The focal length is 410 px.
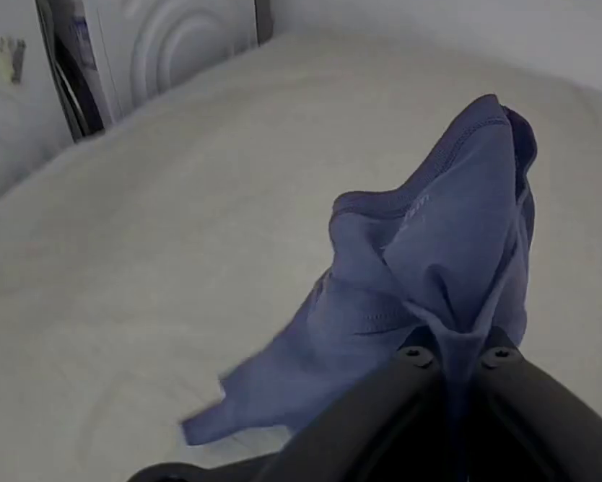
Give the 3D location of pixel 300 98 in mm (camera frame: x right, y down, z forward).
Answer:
(-9, -266, 757)

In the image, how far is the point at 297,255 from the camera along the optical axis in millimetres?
494

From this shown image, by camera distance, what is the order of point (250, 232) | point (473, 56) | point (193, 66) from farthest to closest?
point (193, 66) > point (473, 56) > point (250, 232)

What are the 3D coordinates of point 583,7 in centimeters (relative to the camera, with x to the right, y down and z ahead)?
(63.8, -54.8, 68.0)

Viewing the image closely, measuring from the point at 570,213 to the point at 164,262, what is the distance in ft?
1.755

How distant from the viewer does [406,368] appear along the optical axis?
9.2cm

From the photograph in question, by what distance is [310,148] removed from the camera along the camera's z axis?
640 millimetres

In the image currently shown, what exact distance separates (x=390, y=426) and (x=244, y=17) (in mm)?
1231

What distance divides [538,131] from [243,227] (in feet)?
1.717

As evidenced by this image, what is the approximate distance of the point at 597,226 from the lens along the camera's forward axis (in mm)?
442

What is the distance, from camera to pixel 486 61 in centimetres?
85.7

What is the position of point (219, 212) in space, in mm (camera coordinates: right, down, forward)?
(-111, -34, 559)

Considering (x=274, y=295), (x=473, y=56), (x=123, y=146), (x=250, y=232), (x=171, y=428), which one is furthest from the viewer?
(x=473, y=56)

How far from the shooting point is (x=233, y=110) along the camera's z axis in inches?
29.35

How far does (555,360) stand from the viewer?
34.2 cm

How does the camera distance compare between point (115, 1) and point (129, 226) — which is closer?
point (129, 226)

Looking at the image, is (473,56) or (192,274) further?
(473,56)

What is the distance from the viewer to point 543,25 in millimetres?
771

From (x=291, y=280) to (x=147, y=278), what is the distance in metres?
0.180

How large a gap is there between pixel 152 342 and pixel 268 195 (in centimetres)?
25.1

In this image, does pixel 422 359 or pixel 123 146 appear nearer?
pixel 422 359

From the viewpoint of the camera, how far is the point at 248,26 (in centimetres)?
112.1

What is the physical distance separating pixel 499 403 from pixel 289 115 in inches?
27.30
